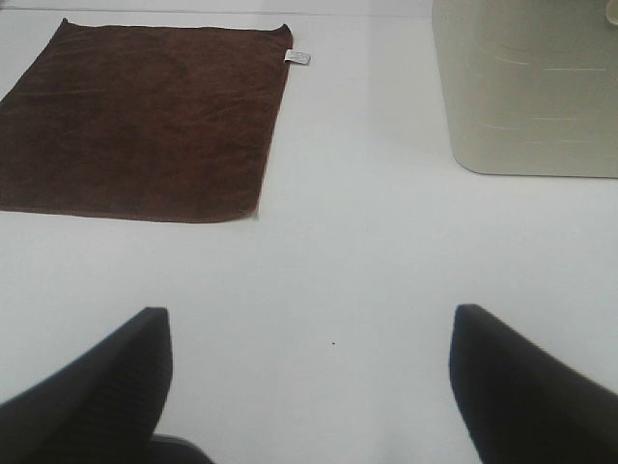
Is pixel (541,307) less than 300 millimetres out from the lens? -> No
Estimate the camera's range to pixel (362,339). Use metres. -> 0.369 metres or so.
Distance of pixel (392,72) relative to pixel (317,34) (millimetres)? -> Around 127 millimetres.
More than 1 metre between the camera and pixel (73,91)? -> No
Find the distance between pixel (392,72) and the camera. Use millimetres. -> That's 582 millimetres.
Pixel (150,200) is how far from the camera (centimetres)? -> Looks like 46.2 centimetres.
